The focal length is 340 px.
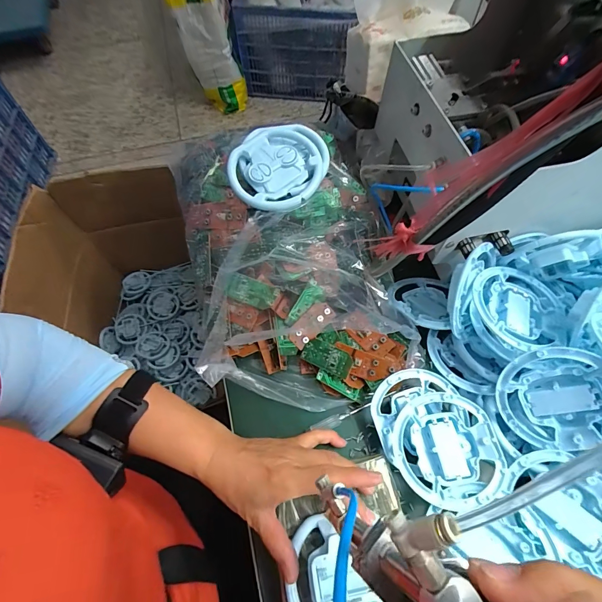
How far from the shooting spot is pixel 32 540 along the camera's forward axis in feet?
0.554

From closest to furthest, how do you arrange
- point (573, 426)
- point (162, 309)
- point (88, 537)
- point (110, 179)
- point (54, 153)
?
point (88, 537), point (573, 426), point (110, 179), point (162, 309), point (54, 153)

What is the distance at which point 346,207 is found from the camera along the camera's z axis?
41.6cm

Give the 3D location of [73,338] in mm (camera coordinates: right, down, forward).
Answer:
(-218, 36, 330)

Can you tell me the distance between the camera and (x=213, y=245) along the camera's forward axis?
1.282ft

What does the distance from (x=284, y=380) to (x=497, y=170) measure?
0.305m

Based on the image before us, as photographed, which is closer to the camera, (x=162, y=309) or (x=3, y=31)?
(x=162, y=309)

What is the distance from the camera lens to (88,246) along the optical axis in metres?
1.075

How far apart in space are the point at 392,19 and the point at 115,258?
3.398ft

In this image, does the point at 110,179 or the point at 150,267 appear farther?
the point at 150,267

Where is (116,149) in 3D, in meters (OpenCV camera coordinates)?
(-0.873, -0.717, 1.622)

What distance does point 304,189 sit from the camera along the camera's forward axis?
382mm

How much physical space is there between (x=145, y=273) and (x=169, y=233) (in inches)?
8.67

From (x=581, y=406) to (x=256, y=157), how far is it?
412 mm

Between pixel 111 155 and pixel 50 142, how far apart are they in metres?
0.290

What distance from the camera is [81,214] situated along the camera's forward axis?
0.971 m

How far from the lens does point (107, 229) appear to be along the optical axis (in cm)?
104.6

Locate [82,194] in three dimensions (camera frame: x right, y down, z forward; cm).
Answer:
(-57.0, -27.8, 89.8)

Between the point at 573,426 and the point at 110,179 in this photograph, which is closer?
the point at 573,426

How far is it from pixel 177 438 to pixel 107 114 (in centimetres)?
189.6

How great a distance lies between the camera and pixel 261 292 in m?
0.388

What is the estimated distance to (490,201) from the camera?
191 mm

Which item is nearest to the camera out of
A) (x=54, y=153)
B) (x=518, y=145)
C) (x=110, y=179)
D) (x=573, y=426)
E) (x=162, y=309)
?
(x=518, y=145)
